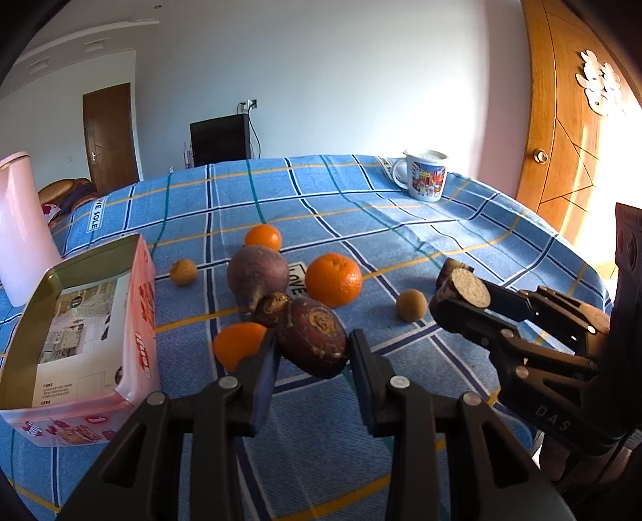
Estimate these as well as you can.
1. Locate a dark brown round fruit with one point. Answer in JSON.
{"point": [315, 337]}
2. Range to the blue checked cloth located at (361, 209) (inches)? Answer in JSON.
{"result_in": 14.8}
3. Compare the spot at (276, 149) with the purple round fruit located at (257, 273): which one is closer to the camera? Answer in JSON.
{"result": "purple round fruit located at (257, 273)"}
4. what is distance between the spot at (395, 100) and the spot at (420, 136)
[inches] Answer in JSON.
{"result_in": 8.9}
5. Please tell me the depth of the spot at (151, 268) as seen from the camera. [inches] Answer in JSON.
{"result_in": 8.5}
